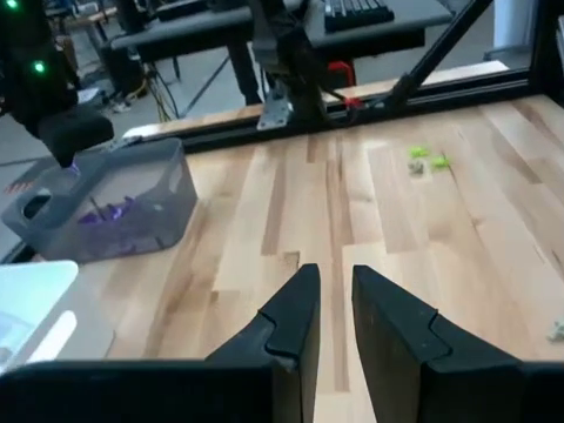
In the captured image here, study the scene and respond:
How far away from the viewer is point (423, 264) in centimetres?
34.1

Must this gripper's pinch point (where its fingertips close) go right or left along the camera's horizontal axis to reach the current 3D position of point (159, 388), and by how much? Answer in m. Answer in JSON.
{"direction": "left", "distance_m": 0.027}

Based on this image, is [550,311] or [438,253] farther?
[438,253]

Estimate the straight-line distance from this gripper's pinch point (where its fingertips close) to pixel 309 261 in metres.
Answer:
0.28

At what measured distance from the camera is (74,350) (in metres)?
0.31

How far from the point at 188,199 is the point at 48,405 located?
47.6 cm

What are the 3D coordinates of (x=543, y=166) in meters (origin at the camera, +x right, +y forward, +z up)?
(0.295, 0.411, 0.051)

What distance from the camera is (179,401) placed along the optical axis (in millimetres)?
36

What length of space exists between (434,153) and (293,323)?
0.47m

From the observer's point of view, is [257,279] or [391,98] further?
[391,98]

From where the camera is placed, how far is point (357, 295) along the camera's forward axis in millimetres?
95

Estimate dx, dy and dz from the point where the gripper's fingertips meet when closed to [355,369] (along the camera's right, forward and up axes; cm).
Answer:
(3.8, 16.8, -9.7)

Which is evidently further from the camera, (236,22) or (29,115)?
(236,22)

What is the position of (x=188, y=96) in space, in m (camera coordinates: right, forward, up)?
(-0.884, 3.676, 1.090)

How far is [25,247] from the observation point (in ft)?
1.64

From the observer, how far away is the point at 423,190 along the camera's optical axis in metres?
0.43

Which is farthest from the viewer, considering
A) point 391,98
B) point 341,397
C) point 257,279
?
point 391,98

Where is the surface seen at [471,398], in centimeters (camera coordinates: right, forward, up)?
(2.3, 4.5, -2.3)

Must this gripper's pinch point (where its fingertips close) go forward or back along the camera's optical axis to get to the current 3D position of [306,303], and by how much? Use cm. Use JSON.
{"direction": "back", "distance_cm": 3.0}

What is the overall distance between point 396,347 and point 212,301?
318 mm

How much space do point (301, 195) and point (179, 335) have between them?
0.728ft

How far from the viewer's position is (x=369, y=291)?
85 mm

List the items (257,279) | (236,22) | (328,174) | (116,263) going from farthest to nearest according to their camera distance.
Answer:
(236,22), (328,174), (116,263), (257,279)

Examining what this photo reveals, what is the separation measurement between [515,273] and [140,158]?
0.49m

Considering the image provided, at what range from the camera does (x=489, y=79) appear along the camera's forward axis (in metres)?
0.58

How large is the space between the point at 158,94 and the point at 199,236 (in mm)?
790

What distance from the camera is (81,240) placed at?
0.45 meters
